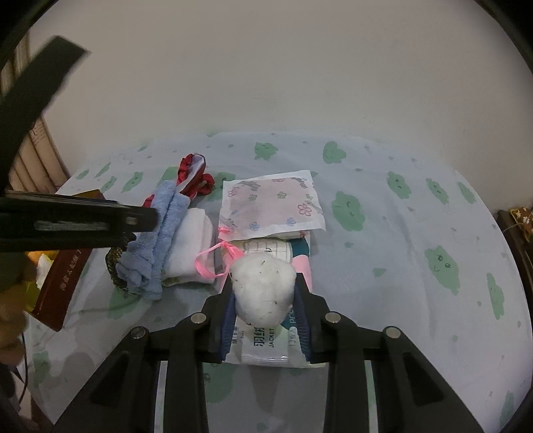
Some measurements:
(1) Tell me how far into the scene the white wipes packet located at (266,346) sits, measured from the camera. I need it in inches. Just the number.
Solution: 5.2
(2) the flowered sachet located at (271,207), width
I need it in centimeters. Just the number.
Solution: 9.9
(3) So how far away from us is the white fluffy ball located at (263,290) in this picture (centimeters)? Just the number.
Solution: 9.9
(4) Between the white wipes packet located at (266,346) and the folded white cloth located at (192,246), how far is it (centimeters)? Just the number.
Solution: 11.1
